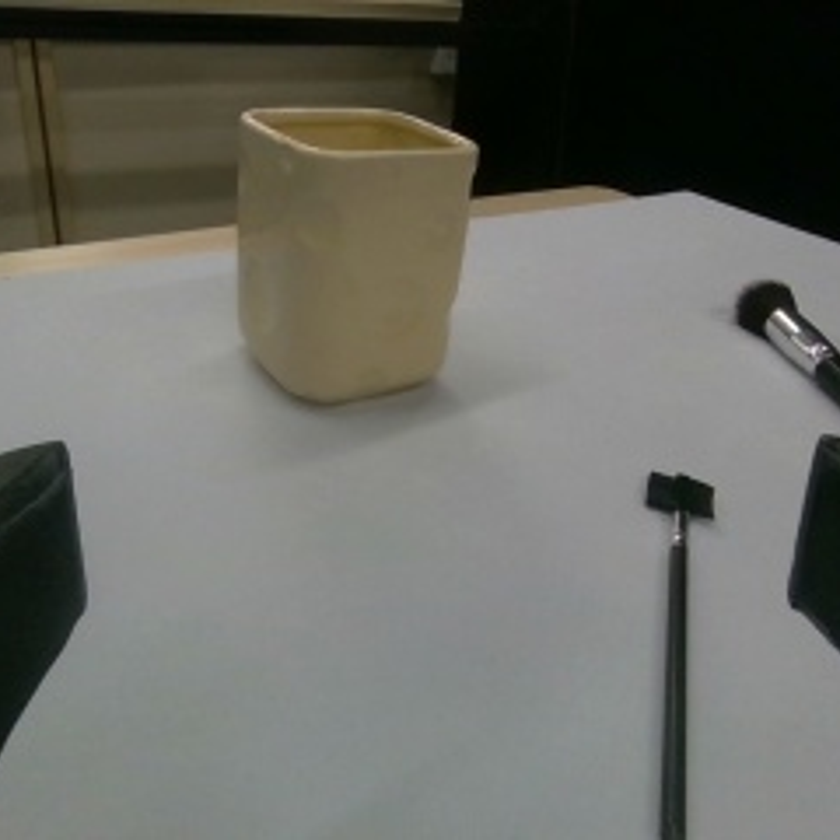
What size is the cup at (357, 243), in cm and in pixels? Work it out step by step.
Real span ≈ 13.2 cm
Opposite edges: (357, 110), (357, 397)
Span in the image = 397 − 110 = 287 px
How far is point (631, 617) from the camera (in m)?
0.241
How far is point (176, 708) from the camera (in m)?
0.199
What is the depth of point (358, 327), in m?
0.310
